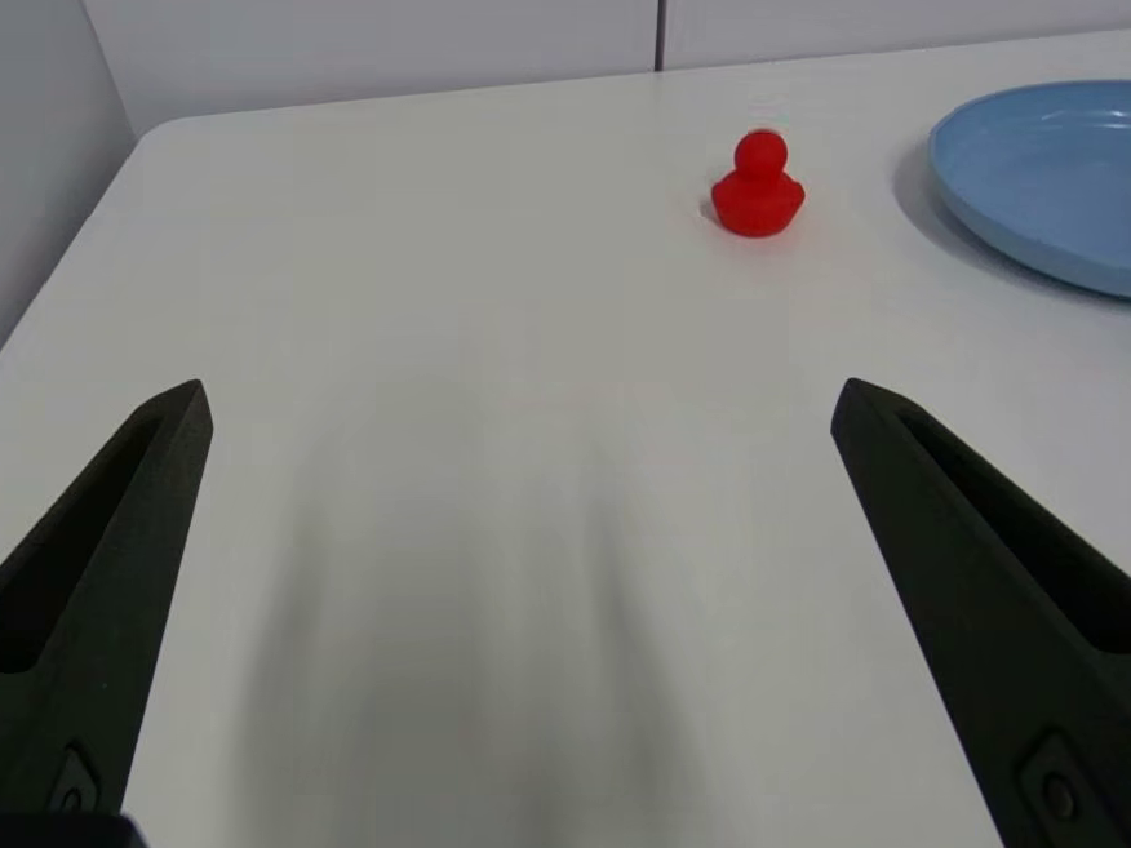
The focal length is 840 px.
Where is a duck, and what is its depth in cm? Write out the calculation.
Pixel: (758, 186)
Endpoints: (734, 233), (787, 146)
Size in the image = sqrt((787 - 734)^2 + (233 - 146)^2) = 102 px
Physical size ≈ 4.8 cm
Distance from the camera = focal length * physical size / size in the image = 840 * 4.8 / 102 = 39.5 cm
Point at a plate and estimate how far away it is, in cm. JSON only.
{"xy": [1117, 190], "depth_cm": 41.6}
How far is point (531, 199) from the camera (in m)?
0.476
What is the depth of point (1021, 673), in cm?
8.0
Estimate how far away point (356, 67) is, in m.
0.597
